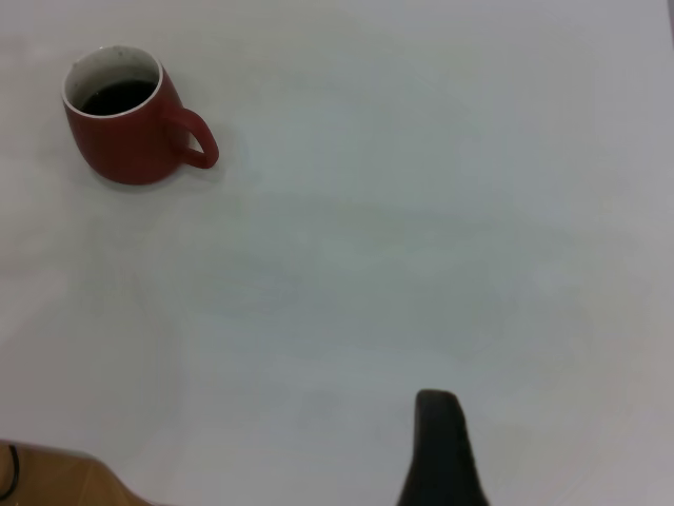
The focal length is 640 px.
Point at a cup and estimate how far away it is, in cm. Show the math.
Position in the image: (121, 133)
Endpoints: (84, 159), (175, 90)
Apparent size = √((175 - 84)² + (159 - 90)²) = 114 px
True size ≈ 9.6 cm
Distance = focal length × true size / apparent size = 640 × 9.6 / 114 = 53.9 cm
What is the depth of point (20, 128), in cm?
59.6
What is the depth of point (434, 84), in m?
0.628
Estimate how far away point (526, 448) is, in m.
0.457
